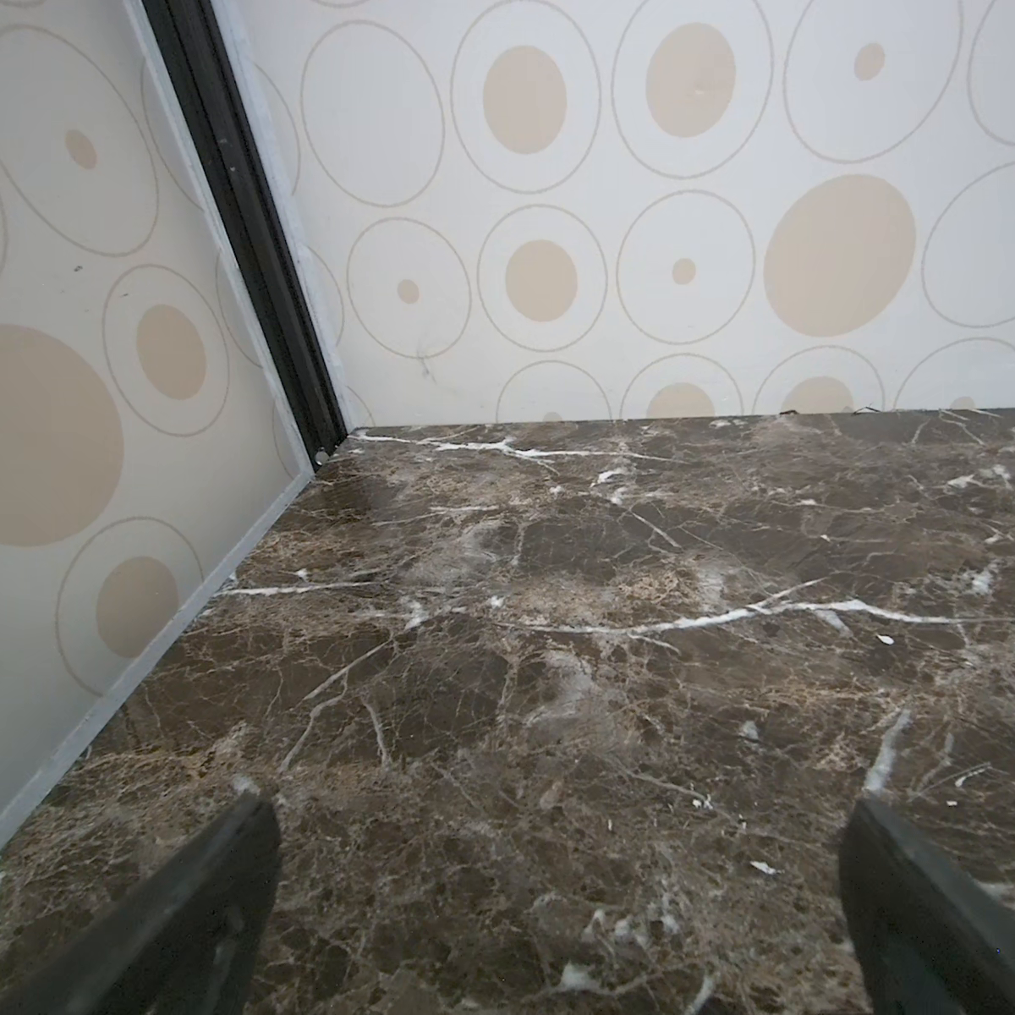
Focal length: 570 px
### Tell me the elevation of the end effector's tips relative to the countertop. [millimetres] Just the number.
112

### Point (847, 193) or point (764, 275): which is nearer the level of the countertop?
point (764, 275)

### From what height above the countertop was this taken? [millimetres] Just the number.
206

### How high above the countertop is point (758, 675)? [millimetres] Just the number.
0

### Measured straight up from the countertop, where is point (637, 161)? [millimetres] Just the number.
165

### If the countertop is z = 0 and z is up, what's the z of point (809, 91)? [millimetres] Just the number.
193

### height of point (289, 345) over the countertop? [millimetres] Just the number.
67

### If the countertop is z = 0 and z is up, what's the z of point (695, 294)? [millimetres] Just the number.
76

